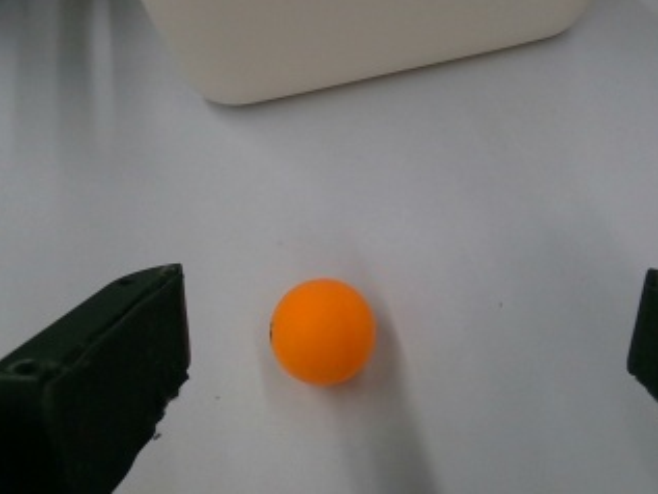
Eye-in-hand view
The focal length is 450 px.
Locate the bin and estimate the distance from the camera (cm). [358, 38], 22.5 cm
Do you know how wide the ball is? 3.9 cm or so.
